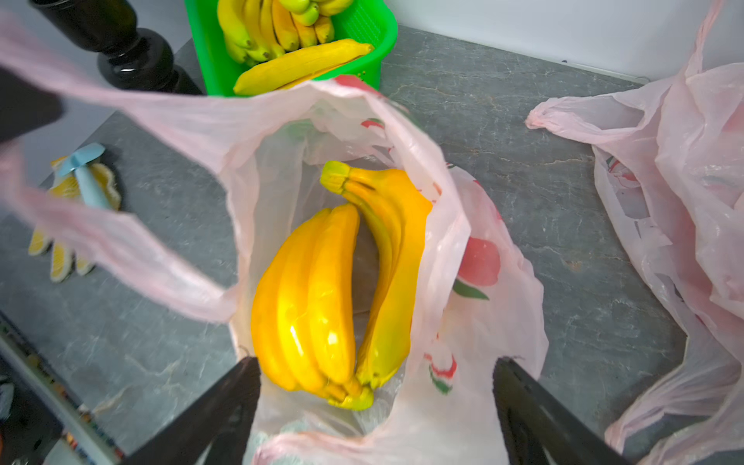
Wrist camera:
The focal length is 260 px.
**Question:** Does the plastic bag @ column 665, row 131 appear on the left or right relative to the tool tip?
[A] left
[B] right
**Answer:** B

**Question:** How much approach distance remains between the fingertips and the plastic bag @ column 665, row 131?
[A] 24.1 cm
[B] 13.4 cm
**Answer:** A

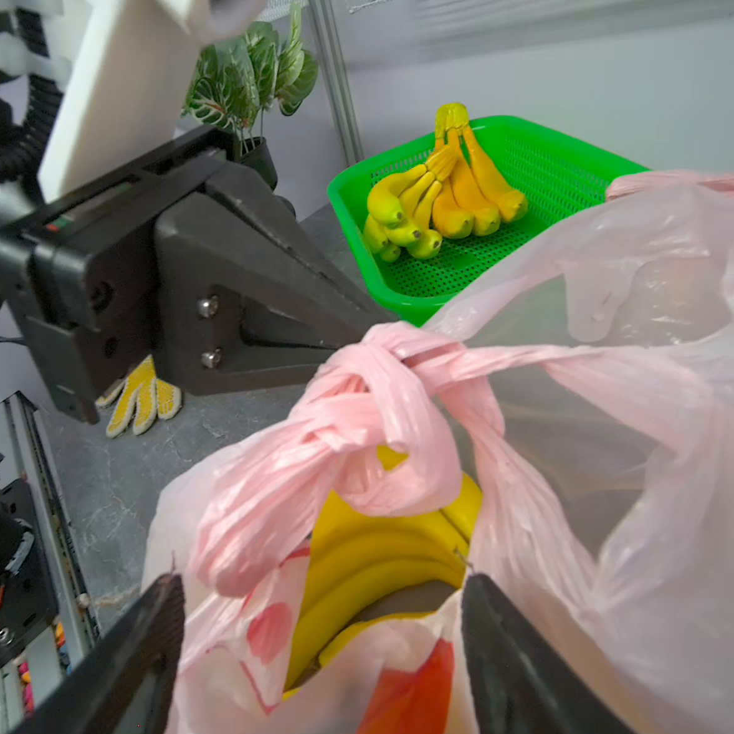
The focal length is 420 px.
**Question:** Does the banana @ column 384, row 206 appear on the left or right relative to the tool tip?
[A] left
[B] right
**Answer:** B

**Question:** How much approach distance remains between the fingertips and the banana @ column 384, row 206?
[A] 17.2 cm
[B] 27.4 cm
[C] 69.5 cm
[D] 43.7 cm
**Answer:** D

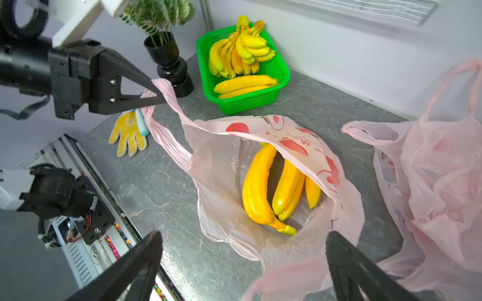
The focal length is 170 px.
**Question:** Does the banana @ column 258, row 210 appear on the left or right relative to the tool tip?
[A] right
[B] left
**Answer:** A

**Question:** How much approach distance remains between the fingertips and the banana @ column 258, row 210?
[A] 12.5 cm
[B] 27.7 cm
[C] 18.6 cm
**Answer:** C

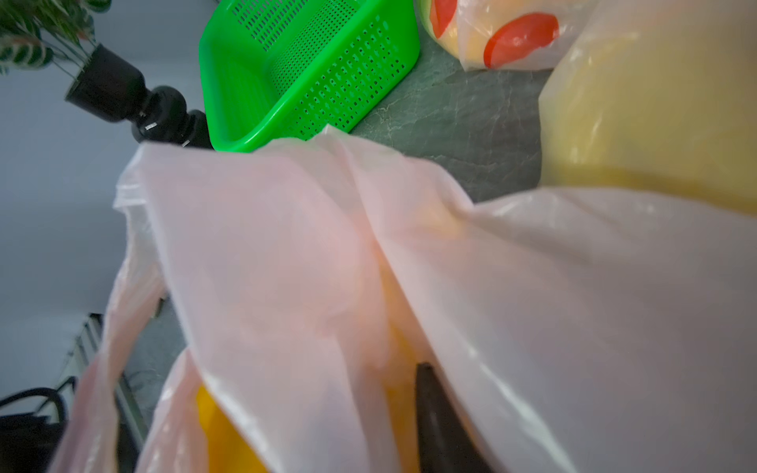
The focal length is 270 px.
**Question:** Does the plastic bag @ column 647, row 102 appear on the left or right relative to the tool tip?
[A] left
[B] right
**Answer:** B

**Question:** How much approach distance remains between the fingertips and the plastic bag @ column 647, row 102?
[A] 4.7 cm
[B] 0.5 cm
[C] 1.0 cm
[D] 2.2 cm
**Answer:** A

